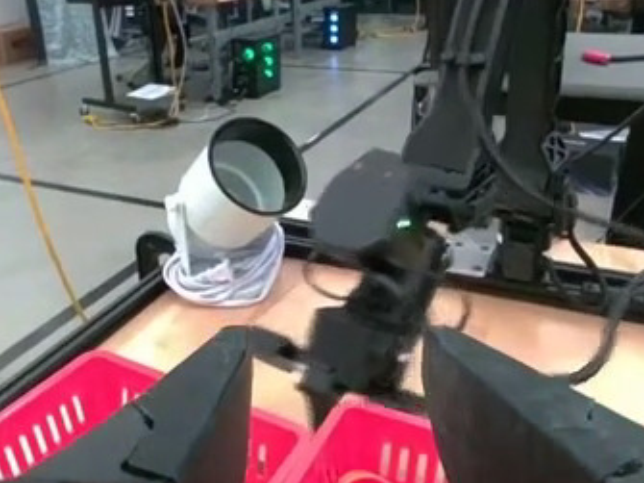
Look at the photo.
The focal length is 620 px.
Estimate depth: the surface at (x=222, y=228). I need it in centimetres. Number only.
62.9
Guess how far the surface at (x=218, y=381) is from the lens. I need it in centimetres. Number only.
8.0
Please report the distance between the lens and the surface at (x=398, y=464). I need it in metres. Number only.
0.240
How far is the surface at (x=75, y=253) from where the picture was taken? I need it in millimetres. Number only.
2677
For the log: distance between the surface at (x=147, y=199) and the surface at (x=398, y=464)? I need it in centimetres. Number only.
312.6
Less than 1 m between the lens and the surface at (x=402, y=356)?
yes
